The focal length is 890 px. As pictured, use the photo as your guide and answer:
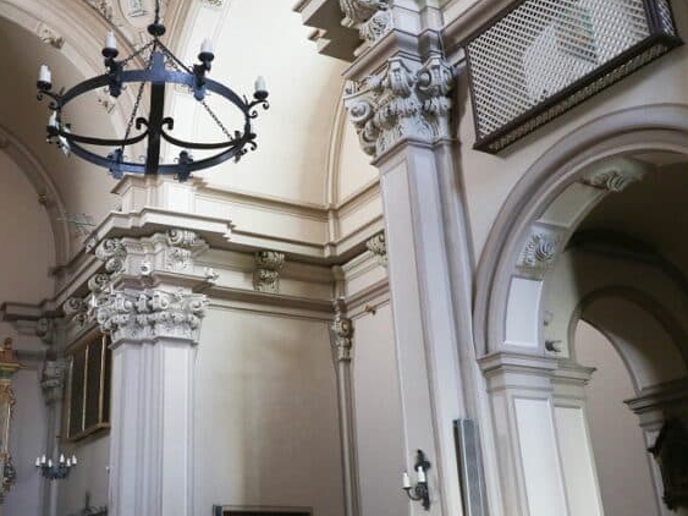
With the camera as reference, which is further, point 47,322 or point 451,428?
point 47,322

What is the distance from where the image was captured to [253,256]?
1129 cm

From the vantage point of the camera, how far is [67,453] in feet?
42.2

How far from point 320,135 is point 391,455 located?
14.2 ft

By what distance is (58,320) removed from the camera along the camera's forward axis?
13.7m

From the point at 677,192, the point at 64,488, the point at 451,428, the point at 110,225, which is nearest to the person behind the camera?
the point at 451,428

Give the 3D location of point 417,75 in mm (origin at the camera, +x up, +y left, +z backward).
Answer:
(1342, -532, -6578)

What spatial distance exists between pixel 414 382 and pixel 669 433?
2778 millimetres

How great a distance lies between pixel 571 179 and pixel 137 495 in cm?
613

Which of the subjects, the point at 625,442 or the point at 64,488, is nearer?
the point at 625,442

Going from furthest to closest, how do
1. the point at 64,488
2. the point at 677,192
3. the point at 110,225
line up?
the point at 64,488 > the point at 110,225 > the point at 677,192

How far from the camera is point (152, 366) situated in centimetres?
998

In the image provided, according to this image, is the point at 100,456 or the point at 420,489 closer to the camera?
the point at 420,489

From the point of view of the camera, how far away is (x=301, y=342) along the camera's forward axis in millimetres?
11476

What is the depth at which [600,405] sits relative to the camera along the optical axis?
29.4ft

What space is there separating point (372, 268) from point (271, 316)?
1.41 meters

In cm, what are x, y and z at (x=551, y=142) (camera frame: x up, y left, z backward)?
(74, -132, -586)

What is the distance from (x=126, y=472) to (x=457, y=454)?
502 centimetres

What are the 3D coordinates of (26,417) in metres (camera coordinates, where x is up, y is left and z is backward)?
(-2.44, 4.85, -13.32)

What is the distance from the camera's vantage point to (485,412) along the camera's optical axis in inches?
234

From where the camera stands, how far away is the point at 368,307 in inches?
444

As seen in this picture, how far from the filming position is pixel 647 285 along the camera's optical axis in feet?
25.0

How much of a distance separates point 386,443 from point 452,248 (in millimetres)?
4777
